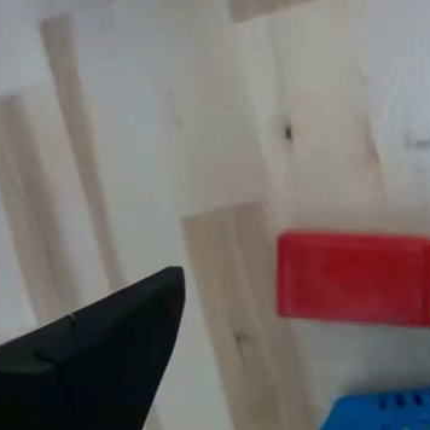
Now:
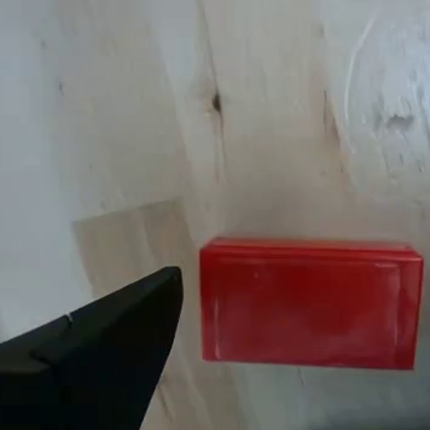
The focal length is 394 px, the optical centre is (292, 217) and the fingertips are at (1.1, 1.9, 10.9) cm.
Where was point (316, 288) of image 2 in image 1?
[359, 265]
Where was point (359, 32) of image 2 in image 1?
[393, 79]
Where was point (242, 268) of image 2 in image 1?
[305, 251]
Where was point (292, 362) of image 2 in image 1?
[341, 319]
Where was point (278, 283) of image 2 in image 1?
[332, 262]
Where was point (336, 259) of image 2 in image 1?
[374, 244]
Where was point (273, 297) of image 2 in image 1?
[328, 272]
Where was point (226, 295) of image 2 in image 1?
[294, 270]
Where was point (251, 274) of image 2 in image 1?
[312, 255]
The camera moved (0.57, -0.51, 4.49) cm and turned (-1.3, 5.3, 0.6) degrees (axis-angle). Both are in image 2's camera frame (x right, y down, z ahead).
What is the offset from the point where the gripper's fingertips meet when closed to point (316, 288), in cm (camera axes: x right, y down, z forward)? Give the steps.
Same point in image 1: (359, 265)
Lens distortion: small
With the camera's turn undone = (359, 265) rotated by (1.3, -5.3, -0.6) degrees = (322, 255)
Parallax in y = 255 - 288 = -33 px
Pixels from centre = 255 - 217 = 38 px
Depth = (focal length · move down - pixels from centre · move ahead) / parallax = (394 · (-0.51) - 38 · 4.49) / (-33) = (-200.94 - 170.62) / (-33) = -371.56 / (-33) = 11.3 cm
Right of the camera = (x - centre x) · depth / focal length = (316 - 292) · 11.3 / 394 = 0.7 cm
Down from the camera = (y - centre y) · depth / focal length = (288 - 217) · 11.3 / 394 = 2.0 cm
From the fingertips = (right, down, depth) - fingertips = (0.7, 2.0, 11.3) - (1.1, 1.9, 10.9) = (-0.4, 0.1, 0.4) cm
Between the fingers? yes
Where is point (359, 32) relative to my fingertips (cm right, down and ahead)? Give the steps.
Same point in image 1: (393, 79)
Lens distortion: small
With the camera's turn undone = (393, 79) rotated by (1.3, -5.3, -0.6) degrees = (354, 71)
Parallax in y = 71 - 32 = 39 px
Pixels from centre = 71 - 217 = -146 px
Depth = (focal length · move down - pixels from centre · move ahead) / parallax = (394 · (-0.51) - (-146) · 4.49) / 39 = (-200.94 - (-655.54)) / 39 = 454.6 / 39 = 11.7 cm
Right of the camera = (x - centre x) · depth / focal length = (359 - 292) · 11.7 / 394 = 2.0 cm
Down from the camera = (y - centre y) · depth / focal length = (32 - 217) · 11.7 / 394 = -5.5 cm
From the fingertips = (right, down, depth) - fingertips = (2.0, -5.5, 11.7) - (1.1, 1.9, 10.9) = (0.9, -7.4, 0.8) cm
Between the fingers? no
